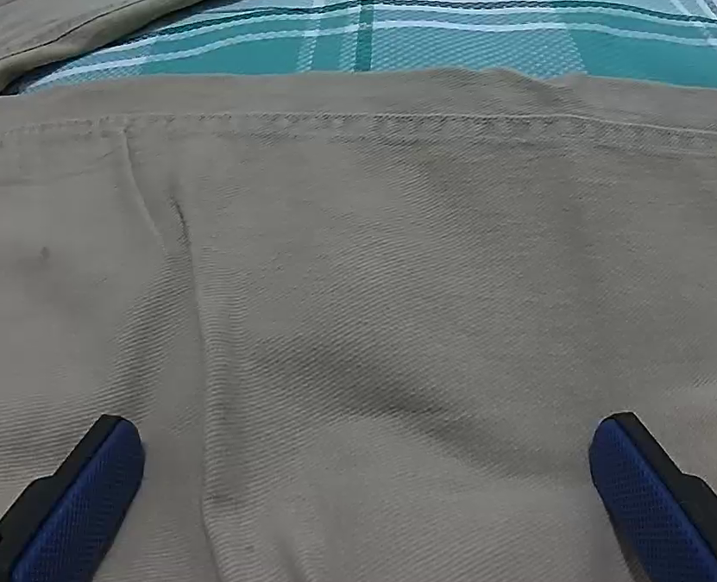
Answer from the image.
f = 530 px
Q: Check which of the khaki pants near (268,236) and the teal-and-white plaid bedspread near (486,38) is farther from the camera. Reply in plain English.
A: The teal-and-white plaid bedspread is further away.
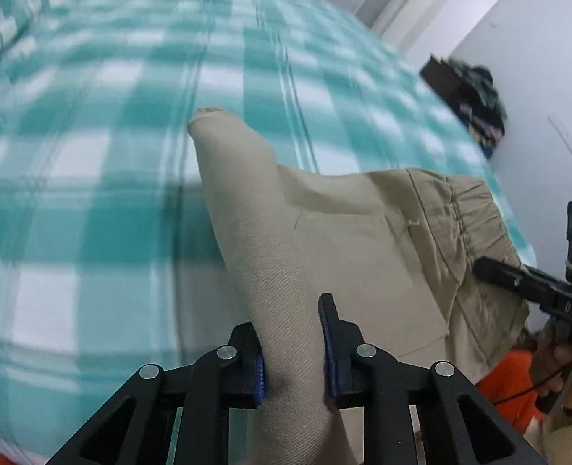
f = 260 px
Q: Check which of the folded beige pants near (352,250) and the stand near (474,95) is farther from the camera. Reply in plain English.
A: The stand is further away.
